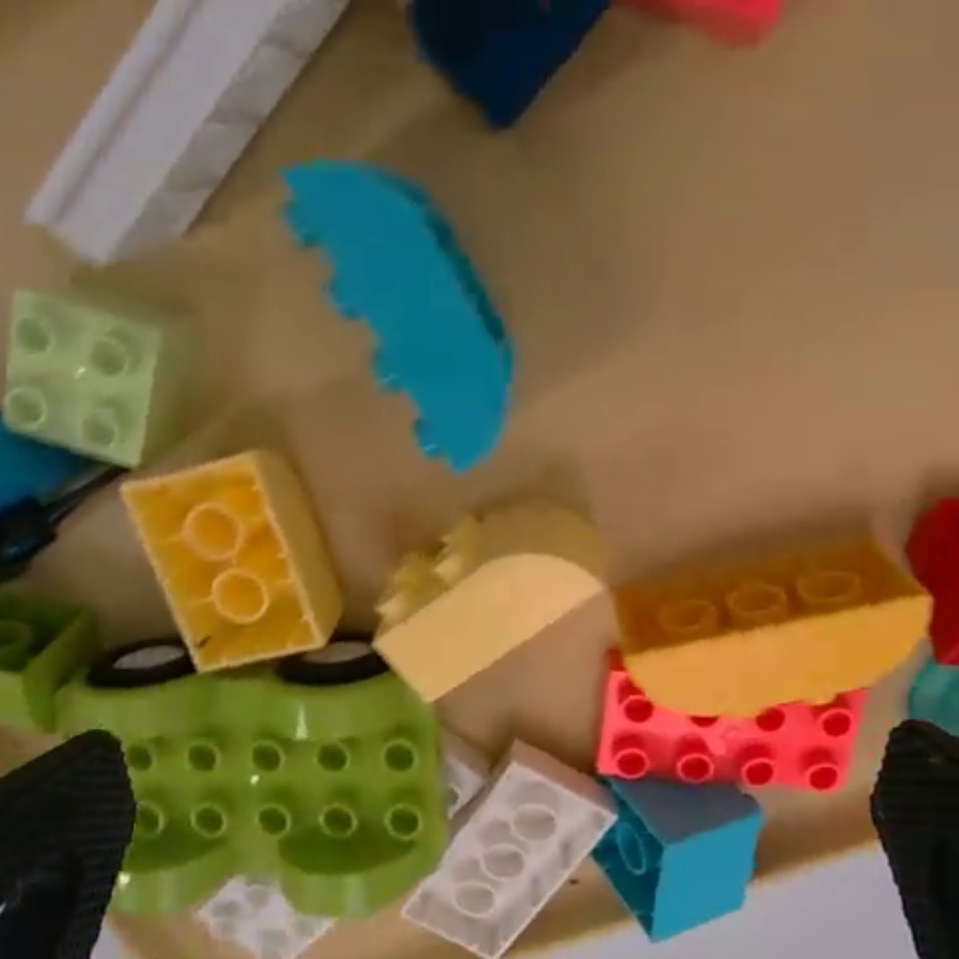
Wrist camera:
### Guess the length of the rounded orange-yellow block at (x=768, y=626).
Judging from the image, the rounded orange-yellow block at (x=768, y=626) is about 6.4 centimeters long.

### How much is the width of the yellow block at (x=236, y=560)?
The breadth of the yellow block at (x=236, y=560) is about 3.7 centimeters.

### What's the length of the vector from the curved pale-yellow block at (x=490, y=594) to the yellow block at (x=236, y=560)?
The segment joining the curved pale-yellow block at (x=490, y=594) and the yellow block at (x=236, y=560) has a length of 6.0 centimeters.

